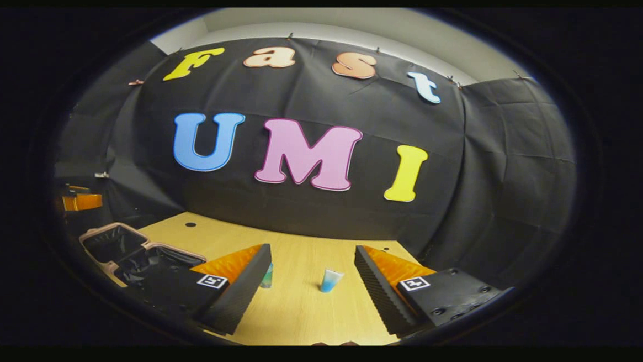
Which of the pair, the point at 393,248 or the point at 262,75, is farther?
the point at 393,248

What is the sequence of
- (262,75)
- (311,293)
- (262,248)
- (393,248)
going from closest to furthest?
(262,248), (311,293), (262,75), (393,248)

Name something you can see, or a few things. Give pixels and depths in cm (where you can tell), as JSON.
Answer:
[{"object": "bench", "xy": [300, 310], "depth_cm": 28.3}, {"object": "suitcase", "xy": [124, 251]}]

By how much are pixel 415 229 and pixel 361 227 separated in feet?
1.126

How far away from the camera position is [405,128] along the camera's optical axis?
0.650 meters

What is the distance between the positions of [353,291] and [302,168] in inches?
21.17

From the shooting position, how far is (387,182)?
69.9cm

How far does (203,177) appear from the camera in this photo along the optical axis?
624mm

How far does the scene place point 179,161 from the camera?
1.836 feet

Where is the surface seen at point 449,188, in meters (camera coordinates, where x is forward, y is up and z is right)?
(0.730, -0.031, 0.741)

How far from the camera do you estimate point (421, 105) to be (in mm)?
625

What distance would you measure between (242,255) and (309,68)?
78.3cm

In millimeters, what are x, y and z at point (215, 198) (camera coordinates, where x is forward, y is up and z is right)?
(663, -87, -496)

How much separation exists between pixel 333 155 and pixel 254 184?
0.347m

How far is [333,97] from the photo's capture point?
0.605 meters

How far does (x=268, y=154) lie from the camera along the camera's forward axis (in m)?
0.630

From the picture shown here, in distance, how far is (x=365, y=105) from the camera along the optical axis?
2.044ft
